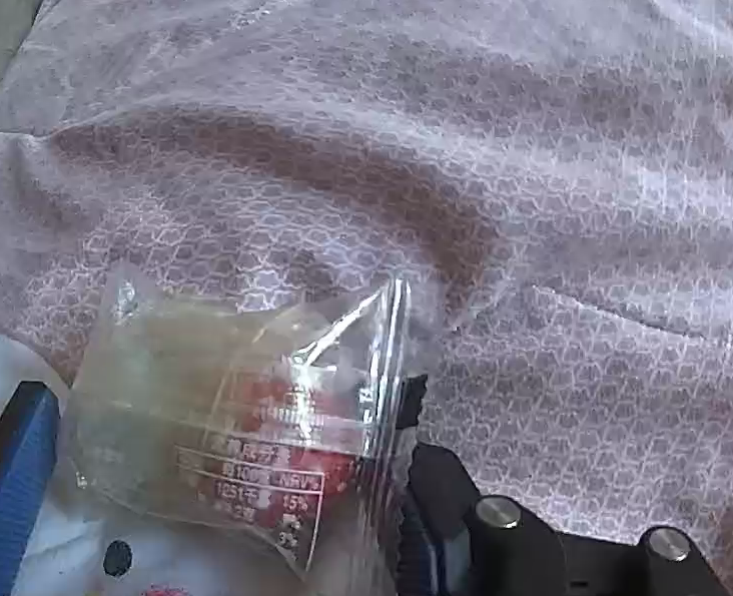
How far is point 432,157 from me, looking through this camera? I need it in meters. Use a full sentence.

From where the picture was taken, point 432,157 is about 0.125 meters away.

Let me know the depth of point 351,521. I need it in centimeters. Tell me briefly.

Measured from the camera, point 351,521 is 9.6 centimeters away.

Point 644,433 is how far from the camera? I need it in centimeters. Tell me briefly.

Point 644,433 has a depth from the camera of 11.1 centimeters.

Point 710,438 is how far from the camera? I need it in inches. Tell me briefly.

Point 710,438 sits 4.3 inches from the camera.

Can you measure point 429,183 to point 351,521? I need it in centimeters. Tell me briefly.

Straight-line distance, point 429,183 to point 351,521: 6.7 centimeters.

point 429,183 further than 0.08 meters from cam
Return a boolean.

True

